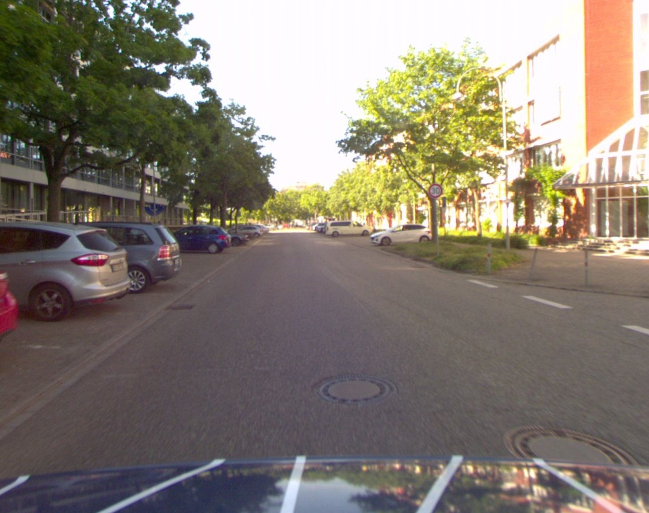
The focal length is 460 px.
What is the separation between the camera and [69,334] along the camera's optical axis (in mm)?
7071

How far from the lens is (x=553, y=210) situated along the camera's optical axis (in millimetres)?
29463

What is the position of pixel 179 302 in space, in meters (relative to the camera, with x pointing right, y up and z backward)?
(-3.24, -1.00, -10.15)

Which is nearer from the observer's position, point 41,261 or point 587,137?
point 41,261

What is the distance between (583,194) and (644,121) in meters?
5.26

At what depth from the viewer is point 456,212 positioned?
49485mm

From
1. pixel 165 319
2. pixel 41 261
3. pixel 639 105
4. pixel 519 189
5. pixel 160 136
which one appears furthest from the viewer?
pixel 519 189

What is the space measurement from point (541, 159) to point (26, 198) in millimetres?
38365

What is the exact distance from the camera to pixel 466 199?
142 feet

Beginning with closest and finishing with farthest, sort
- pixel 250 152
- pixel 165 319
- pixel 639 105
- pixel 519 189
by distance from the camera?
pixel 165 319 → pixel 639 105 → pixel 519 189 → pixel 250 152

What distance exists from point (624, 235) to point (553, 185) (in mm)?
4767

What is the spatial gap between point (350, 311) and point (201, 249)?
1700cm

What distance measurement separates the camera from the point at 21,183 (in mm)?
31288

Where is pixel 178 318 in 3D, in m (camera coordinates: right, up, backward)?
(-2.72, -1.13, -8.50)

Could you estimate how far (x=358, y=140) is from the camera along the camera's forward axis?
24.7m

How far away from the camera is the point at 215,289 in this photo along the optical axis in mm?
12205

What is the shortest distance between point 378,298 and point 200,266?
377 inches

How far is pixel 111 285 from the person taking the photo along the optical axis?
7770 millimetres

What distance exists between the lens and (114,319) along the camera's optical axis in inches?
325

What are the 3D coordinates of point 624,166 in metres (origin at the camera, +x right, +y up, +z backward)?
(16.69, 5.10, -26.49)

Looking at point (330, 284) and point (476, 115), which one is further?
point (476, 115)

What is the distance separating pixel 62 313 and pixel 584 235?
1127 inches
